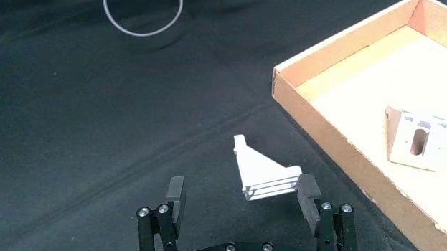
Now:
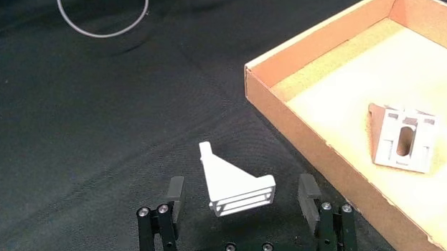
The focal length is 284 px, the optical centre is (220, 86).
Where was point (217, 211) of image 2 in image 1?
[248, 195]
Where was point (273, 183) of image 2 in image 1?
[300, 173]
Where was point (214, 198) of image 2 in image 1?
[247, 183]
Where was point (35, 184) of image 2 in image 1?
[86, 165]
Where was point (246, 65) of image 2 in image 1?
[275, 68]
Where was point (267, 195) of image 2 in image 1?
[293, 183]
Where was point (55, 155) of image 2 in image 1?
[102, 141]
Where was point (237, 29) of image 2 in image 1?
[263, 31]
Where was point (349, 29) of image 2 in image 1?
[370, 35]
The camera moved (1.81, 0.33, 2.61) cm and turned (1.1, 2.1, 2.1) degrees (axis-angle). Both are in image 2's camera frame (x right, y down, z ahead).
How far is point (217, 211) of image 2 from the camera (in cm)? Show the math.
Match in image 1: (248, 195)
Lens distortion: small
Without the rotation = (248, 195) rotated by (-1.1, -2.1, -2.1) degrees = (242, 200)
Disparity in x = 242 - 217 = 25 px
Pixels from centre = 242 - 220 = 22 px
Depth = (focal length * move right - pixels from centre * move ahead) / disparity = (284 * 1.81 - 22 * 2.61) / 25 = (514.04 - 57.42) / 25 = 456.62 / 25 = 18.3 cm
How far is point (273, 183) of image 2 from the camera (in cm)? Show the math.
Match in image 1: (300, 173)
Lens distortion: small
Without the rotation = (300, 173) rotated by (-1.1, -2.1, -2.1) degrees = (293, 175)
Disparity in x = 293 - 273 = 20 px
Pixels from centre = 293 - 220 = 73 px
Depth = (focal length * move right - pixels from centre * move ahead) / disparity = (284 * 1.81 - 73 * 2.61) / 20 = (514.04 - 190.53) / 20 = 323.51 / 20 = 16.2 cm
